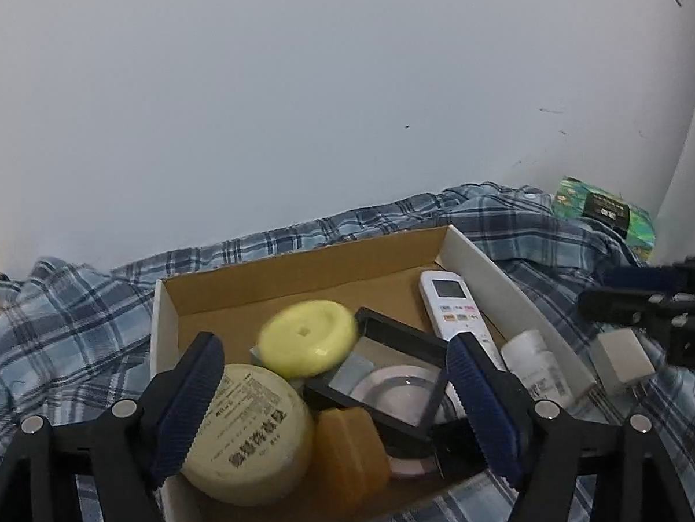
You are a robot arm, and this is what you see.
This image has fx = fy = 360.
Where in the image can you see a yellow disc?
<308, 337>
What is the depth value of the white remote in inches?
9.5
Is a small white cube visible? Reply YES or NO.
YES
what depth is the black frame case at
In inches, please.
8.0
